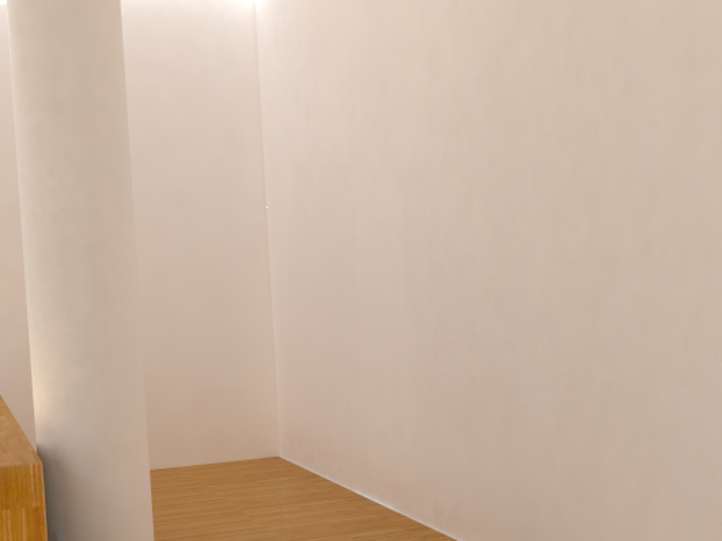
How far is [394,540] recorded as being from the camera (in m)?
5.43

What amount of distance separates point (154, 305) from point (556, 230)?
4.27 metres

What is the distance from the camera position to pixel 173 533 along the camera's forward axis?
5.91m

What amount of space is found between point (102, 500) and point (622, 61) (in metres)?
2.58

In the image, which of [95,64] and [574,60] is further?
[95,64]

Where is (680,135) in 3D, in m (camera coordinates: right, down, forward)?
(0.96, -0.41, 3.57)

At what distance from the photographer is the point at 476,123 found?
4.98 meters

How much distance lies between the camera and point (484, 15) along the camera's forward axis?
487 cm

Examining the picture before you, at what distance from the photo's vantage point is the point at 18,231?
782 cm

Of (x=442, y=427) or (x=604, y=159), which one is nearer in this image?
(x=604, y=159)

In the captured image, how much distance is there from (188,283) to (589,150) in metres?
4.50

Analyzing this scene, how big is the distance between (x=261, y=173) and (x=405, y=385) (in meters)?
2.84

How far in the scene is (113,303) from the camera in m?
4.82

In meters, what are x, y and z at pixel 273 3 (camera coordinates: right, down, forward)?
(-0.54, -1.69, 7.87)

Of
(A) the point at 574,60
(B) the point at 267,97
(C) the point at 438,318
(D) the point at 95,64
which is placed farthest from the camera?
(B) the point at 267,97

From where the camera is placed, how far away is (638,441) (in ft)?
12.7

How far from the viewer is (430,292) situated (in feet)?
18.2

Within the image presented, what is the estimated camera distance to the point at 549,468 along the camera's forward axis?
4473 mm

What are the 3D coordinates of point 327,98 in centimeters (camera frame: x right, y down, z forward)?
(-18, -96, 691)

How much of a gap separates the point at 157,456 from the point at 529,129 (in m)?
4.40

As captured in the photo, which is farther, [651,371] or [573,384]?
[573,384]

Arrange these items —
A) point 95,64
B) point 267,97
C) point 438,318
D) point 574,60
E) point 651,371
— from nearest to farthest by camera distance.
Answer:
point 651,371, point 574,60, point 95,64, point 438,318, point 267,97

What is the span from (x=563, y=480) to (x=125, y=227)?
6.50 feet
